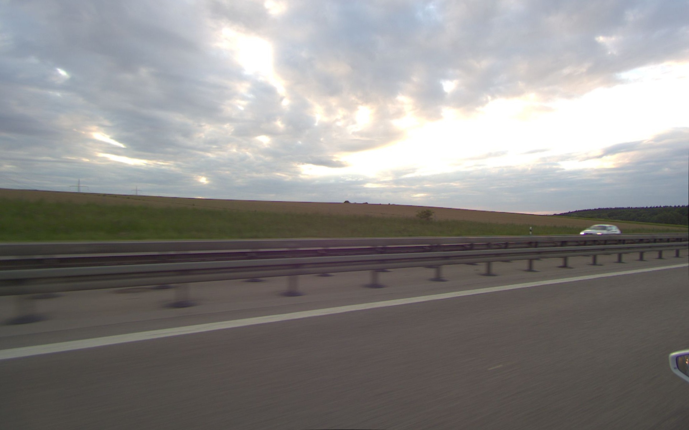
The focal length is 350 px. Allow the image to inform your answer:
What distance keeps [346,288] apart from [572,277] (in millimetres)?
6300

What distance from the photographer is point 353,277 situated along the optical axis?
9289 mm

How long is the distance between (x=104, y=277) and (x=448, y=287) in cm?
624

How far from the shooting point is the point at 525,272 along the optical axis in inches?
416

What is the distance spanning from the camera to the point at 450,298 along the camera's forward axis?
662 cm

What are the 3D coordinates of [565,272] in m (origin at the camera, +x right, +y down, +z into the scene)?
(6.46, 1.57, 10.43)

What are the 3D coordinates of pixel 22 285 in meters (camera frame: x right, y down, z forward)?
(-4.29, 0.86, 4.67)

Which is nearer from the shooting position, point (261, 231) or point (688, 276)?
point (688, 276)

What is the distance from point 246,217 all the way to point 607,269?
25.0 metres

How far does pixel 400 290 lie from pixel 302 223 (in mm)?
23067

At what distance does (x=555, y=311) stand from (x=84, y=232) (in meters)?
23.2

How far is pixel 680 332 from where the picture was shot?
4.87 metres

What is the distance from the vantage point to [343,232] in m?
29.6

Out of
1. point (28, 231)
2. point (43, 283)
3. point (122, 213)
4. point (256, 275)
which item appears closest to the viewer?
point (43, 283)

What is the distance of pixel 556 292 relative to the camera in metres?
7.34

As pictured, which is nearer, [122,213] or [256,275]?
[256,275]

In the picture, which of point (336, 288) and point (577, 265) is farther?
point (577, 265)

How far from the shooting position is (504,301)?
6.40 metres

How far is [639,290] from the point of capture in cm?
771

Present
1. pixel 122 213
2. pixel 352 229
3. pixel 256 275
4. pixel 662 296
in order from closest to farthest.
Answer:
pixel 256 275
pixel 662 296
pixel 122 213
pixel 352 229

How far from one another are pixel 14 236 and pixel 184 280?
18.3 metres

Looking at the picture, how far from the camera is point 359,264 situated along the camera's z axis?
7.38 metres

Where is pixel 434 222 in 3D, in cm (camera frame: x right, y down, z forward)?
(999, 53, 4038)
